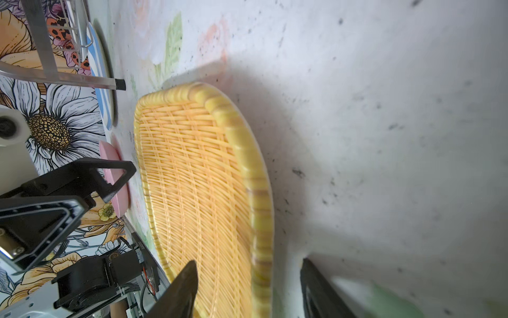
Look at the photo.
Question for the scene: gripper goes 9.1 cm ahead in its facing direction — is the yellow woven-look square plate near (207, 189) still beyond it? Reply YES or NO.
NO
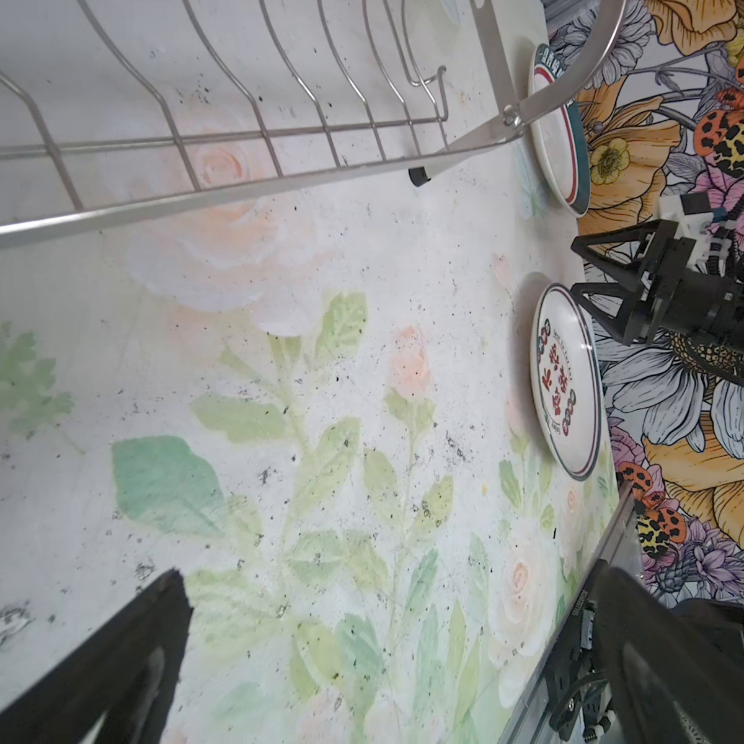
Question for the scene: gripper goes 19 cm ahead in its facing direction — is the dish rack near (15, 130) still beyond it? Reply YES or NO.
NO
